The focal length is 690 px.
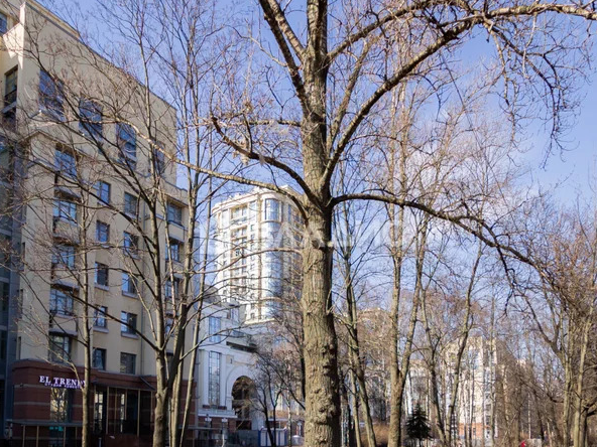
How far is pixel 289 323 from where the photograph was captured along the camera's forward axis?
117 ft

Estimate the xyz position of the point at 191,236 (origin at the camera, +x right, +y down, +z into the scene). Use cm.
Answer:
(-310, 37, 2009)

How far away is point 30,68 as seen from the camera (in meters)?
39.4

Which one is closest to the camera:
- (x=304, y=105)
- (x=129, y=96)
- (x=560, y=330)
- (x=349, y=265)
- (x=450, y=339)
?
(x=304, y=105)

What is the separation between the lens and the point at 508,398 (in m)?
48.6

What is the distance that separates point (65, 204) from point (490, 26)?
1937cm

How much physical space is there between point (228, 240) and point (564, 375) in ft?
55.7

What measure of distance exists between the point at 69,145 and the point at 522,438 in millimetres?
48815

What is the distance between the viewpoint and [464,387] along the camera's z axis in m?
47.8

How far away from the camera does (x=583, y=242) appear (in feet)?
85.0

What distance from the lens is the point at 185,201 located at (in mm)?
42162

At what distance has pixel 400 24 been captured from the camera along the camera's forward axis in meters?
10.5

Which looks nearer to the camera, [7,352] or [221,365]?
[7,352]

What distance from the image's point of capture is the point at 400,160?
78.3 ft

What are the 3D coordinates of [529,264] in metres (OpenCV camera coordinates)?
(4.35, 0.77, 12.99)

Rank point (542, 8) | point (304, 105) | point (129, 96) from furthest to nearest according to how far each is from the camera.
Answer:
point (129, 96) > point (304, 105) > point (542, 8)

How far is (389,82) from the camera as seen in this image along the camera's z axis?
11.2m

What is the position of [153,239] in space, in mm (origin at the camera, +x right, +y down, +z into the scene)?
(-4183, 457, 20099)

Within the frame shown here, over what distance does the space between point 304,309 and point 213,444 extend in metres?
43.6

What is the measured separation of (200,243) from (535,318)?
13.9 metres

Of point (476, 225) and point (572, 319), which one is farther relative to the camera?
point (572, 319)

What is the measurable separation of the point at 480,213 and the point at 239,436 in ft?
169
